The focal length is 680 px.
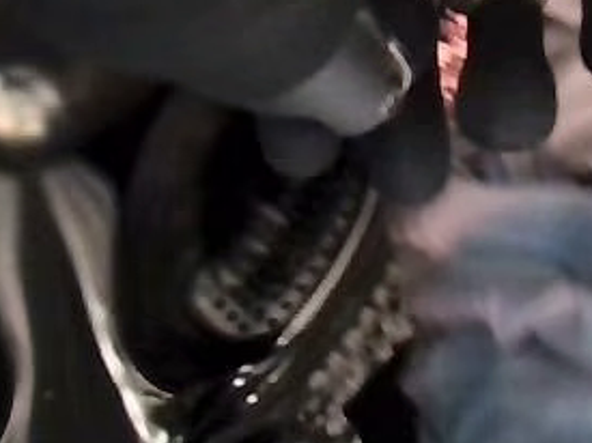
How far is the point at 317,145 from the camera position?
11.0cm

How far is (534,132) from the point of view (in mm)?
107

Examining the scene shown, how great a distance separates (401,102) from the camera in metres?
0.106

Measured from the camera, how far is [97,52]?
7.6cm

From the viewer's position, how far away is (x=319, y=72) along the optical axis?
8.8 cm

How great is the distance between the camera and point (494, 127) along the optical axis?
108 millimetres

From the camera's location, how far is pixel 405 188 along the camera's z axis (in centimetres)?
11.3
